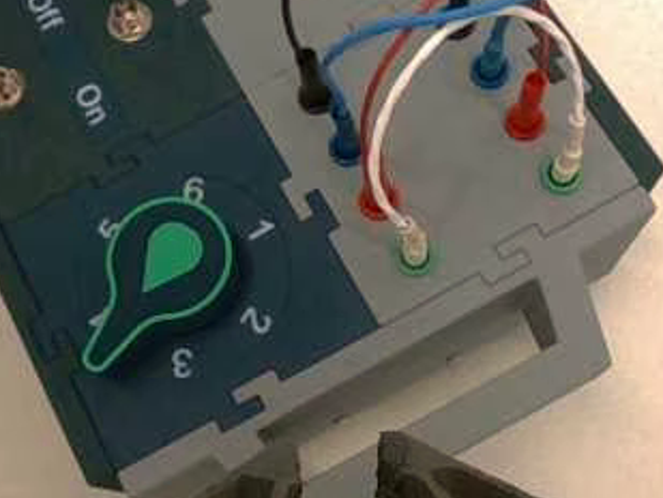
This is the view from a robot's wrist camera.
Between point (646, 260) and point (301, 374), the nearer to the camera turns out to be point (301, 374).
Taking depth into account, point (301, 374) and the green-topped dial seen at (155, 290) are 5 cm apart.
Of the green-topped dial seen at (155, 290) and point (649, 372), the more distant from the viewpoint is point (649, 372).
